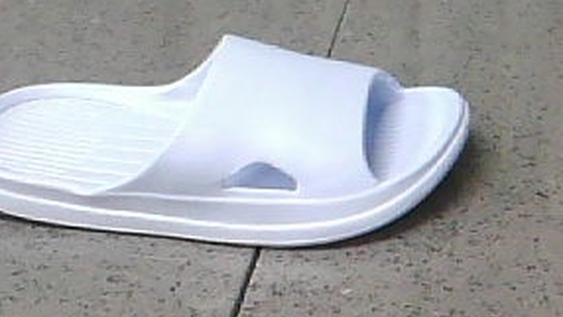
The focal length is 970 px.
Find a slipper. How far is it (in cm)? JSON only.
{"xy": [276, 146], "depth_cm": 41.7}
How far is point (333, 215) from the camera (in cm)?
41.6
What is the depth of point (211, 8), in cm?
62.4
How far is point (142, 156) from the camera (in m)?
0.439
